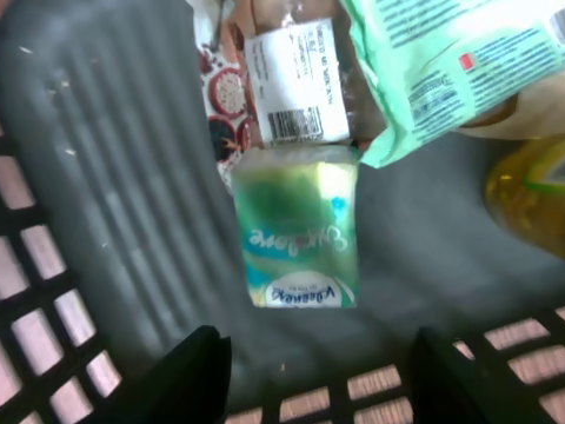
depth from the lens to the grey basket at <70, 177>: 19.7 centimeters
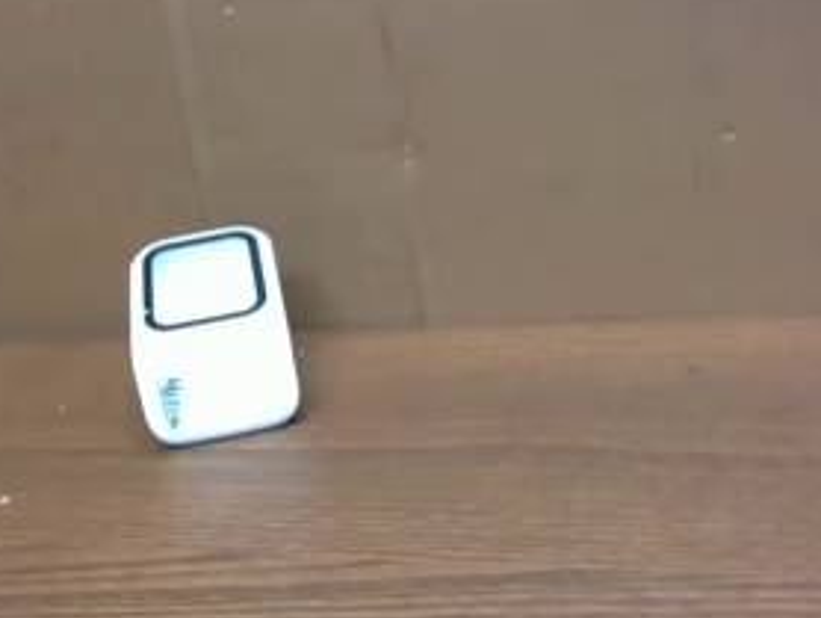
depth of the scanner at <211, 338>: 53.6 centimeters
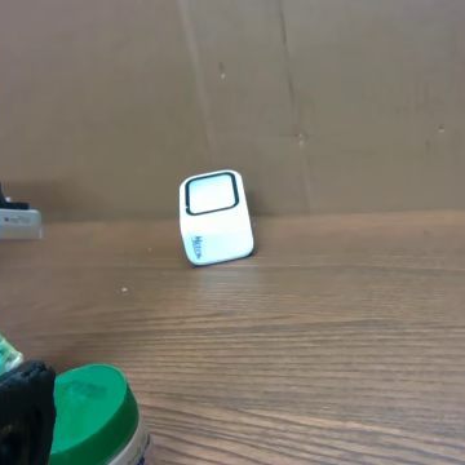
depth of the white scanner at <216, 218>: 53.6 centimeters
